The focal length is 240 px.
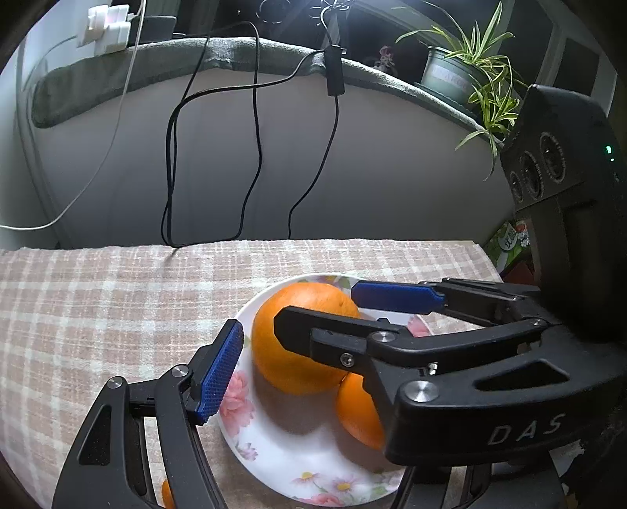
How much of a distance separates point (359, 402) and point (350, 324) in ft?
0.231

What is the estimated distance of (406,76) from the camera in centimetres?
75.2

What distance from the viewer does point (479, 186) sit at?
1.461ft

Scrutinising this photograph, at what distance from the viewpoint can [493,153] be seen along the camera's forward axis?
232 mm

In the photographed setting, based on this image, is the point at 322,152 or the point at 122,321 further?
the point at 322,152

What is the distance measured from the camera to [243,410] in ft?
0.402

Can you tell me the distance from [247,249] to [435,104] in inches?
14.09

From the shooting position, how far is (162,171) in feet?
0.911

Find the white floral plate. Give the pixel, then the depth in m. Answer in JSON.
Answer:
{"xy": [275, 451], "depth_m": 0.111}

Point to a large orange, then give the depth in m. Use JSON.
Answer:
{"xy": [282, 362], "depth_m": 0.120}

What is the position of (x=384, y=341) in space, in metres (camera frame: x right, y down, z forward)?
(0.021, 0.023, 0.063)

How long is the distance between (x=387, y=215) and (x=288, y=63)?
1.105ft

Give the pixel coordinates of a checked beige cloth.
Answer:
(98, 314)

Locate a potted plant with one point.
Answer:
[465,73]

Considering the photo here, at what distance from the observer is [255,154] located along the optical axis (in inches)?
12.10

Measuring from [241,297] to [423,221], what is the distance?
0.453 meters

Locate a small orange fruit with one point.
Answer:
(168, 493)

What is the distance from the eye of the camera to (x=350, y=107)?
0.279 meters

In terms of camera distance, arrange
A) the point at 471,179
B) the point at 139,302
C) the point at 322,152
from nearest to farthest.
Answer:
the point at 139,302 → the point at 322,152 → the point at 471,179

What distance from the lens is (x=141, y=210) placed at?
31.0cm

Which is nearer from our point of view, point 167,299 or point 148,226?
point 167,299

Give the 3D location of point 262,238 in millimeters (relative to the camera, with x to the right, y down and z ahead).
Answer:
(-84, -39, 429)
